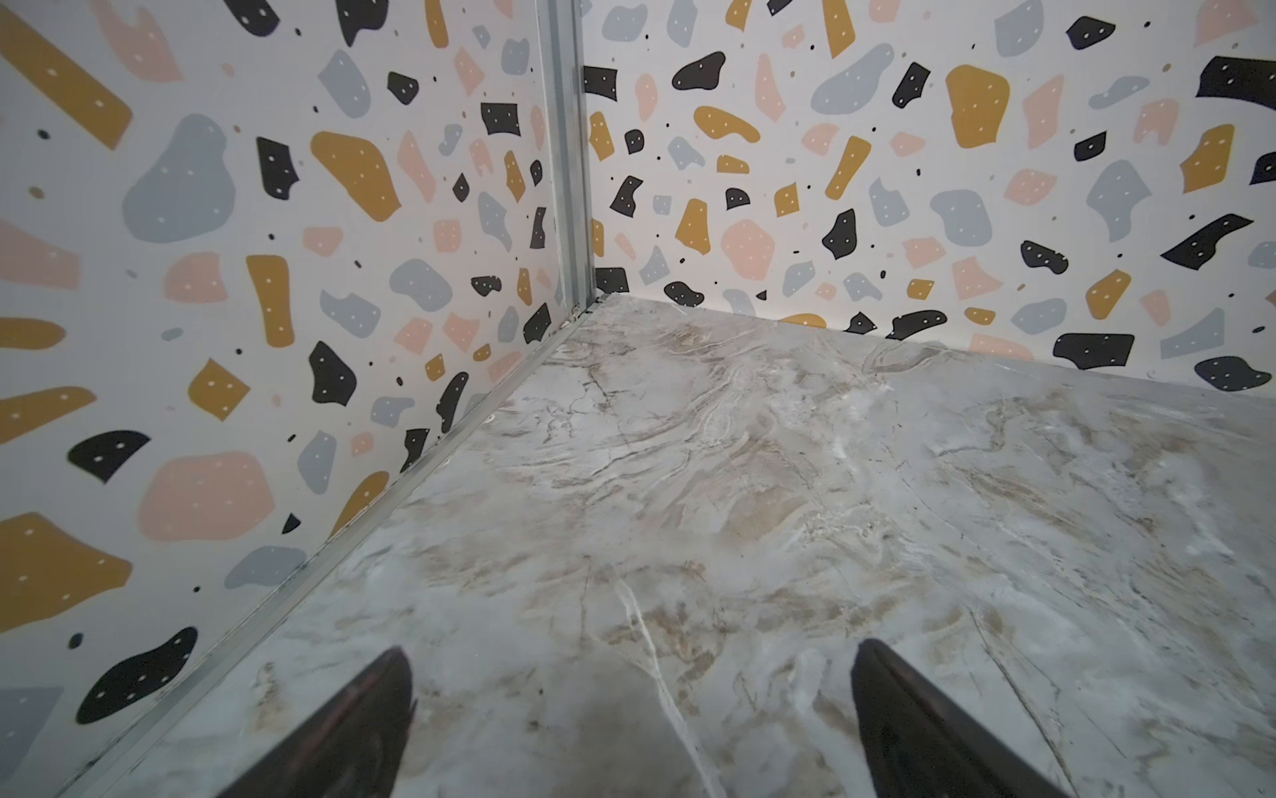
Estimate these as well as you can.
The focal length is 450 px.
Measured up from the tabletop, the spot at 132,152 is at 0.182 m.
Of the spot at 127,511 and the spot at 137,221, the spot at 127,511 is lower.
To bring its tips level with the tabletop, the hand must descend 0.112 m.
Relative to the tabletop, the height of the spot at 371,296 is 0.085 m.
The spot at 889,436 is 0.000 m above the tabletop.
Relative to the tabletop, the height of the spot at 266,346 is 0.086 m.
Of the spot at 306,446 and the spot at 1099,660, the spot at 306,446 is higher.
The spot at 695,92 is 0.185 m above the tabletop.
